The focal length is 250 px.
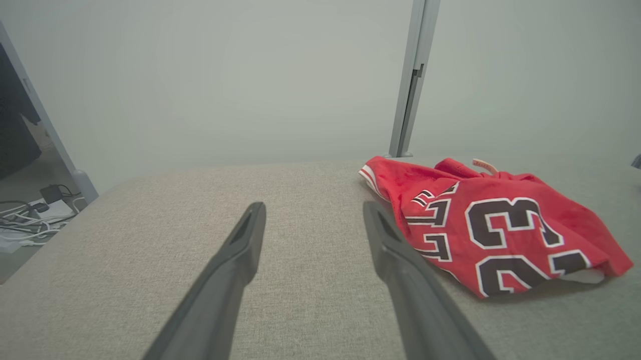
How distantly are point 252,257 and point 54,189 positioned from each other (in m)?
1.392

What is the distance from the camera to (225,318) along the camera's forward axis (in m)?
0.063

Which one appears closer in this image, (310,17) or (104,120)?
(310,17)

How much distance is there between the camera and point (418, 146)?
2.627 feet

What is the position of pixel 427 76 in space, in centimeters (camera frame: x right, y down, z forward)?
(30.2, -32.6, 68.1)

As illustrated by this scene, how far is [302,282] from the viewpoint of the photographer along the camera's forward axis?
0.771ft

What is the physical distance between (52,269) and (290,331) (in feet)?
0.939

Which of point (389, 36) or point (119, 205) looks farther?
point (389, 36)

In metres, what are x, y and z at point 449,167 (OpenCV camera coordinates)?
(0.154, -0.029, 0.291)

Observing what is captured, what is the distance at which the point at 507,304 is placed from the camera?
0.215 meters

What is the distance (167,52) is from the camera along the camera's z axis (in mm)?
588

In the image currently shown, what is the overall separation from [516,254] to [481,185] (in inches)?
2.48

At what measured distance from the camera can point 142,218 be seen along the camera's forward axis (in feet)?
1.075

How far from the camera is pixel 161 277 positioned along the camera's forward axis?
0.244 m

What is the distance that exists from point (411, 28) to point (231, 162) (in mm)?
619

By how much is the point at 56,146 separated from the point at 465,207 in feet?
3.343

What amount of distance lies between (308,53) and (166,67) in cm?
36.1

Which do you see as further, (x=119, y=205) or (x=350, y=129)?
(x=350, y=129)

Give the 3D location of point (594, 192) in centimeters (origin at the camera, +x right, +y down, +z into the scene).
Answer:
(43.5, -0.1, 36.7)

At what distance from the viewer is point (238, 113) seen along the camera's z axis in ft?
2.245

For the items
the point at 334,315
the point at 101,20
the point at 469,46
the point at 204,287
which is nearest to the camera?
the point at 204,287

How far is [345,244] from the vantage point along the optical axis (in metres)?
0.273

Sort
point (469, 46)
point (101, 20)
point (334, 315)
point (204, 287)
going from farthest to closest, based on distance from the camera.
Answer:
point (469, 46) > point (101, 20) > point (334, 315) > point (204, 287)
